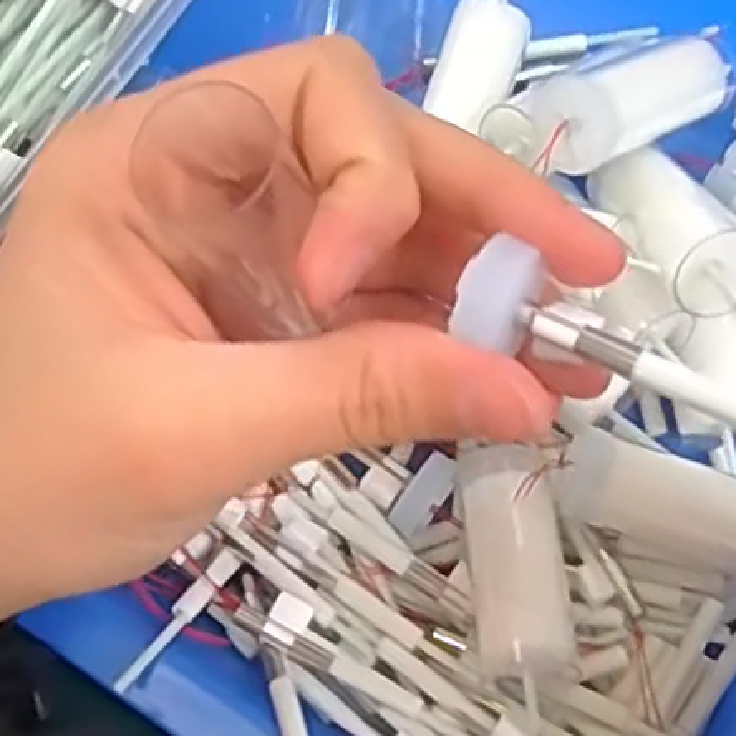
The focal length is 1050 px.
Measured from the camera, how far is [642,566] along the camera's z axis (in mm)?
240

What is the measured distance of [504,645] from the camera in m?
0.215

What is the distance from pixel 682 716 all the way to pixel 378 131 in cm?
15.1

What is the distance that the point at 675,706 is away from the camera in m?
0.229

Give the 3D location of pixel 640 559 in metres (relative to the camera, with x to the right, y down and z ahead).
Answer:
(0.063, 0.044, 0.241)

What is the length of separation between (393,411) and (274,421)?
18 millimetres

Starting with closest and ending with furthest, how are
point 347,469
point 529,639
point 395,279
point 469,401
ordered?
1. point 469,401
2. point 395,279
3. point 529,639
4. point 347,469

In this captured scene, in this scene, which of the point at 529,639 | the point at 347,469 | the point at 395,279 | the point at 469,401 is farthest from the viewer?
the point at 347,469

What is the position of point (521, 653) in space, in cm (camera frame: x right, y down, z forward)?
(3.1, 5.9, 21.4)

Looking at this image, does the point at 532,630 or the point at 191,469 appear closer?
the point at 191,469

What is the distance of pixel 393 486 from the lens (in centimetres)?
24.3

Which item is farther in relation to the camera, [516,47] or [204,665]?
[516,47]

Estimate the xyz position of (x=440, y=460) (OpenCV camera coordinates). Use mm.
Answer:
(17, 21, 243)

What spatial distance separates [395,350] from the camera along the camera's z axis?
154 millimetres

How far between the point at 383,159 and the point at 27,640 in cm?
13.4

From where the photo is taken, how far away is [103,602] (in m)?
0.233

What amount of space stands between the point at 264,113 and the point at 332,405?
4.6 centimetres

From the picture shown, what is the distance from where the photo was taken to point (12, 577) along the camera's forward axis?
0.171m

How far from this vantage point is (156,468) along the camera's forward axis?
0.502 ft

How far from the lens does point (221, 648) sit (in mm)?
236

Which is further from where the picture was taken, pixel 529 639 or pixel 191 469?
pixel 529 639

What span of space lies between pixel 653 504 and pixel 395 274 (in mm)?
102

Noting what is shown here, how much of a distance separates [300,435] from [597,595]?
0.107 m
